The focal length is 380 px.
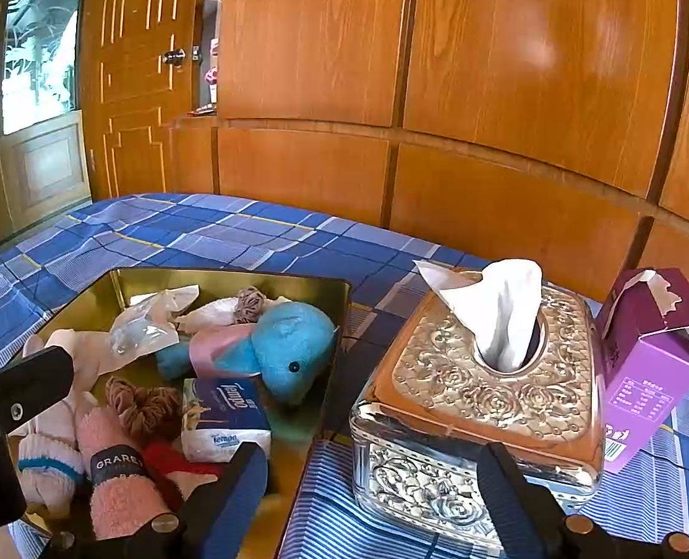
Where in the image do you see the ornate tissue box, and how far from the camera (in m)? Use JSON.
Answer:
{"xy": [478, 401], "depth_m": 0.149}

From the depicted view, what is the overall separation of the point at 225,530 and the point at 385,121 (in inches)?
22.36

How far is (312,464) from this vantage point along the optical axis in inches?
7.17

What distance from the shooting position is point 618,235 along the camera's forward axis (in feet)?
1.409

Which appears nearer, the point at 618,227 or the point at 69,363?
the point at 69,363

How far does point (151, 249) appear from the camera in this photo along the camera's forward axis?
530mm

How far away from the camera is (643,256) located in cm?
41.5

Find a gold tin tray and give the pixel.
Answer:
(327, 309)

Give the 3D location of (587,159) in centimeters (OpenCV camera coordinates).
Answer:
(31.6, -17.7, 41.6)

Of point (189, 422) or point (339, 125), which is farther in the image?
point (339, 125)

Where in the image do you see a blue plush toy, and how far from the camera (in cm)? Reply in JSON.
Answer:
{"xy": [288, 353], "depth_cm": 25.8}

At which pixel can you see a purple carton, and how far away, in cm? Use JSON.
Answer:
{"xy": [647, 371], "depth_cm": 17.7}

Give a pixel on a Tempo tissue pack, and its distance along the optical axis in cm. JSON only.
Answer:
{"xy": [220, 412], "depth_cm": 20.6}

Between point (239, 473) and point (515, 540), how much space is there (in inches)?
2.81

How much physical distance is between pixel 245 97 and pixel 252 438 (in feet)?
2.098

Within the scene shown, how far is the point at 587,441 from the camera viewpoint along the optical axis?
0.126m

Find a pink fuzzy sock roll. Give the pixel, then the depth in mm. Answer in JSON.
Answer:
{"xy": [117, 487], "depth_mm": 153}

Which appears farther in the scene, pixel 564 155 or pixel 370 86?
pixel 370 86

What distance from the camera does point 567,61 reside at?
376 mm

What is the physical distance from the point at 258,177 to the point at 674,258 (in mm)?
718

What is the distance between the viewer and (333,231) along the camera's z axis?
1.884 feet

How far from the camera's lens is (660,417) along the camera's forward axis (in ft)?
0.595

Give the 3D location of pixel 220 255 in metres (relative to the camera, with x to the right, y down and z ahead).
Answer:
(-0.168, -0.036, 0.500)
